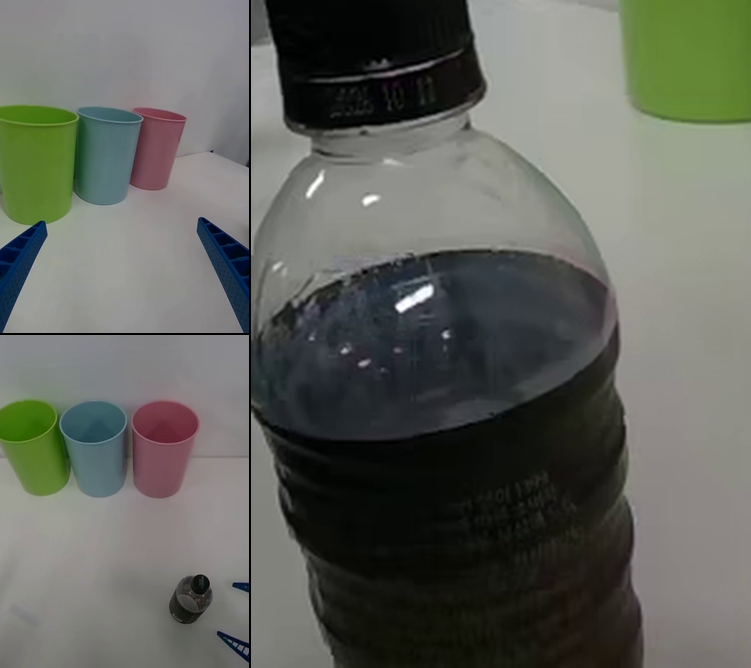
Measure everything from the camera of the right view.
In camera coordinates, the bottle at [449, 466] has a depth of 155 mm.
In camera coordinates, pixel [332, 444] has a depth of 157 mm.
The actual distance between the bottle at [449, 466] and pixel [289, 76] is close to 64 mm.
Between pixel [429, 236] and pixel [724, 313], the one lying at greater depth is pixel [724, 313].
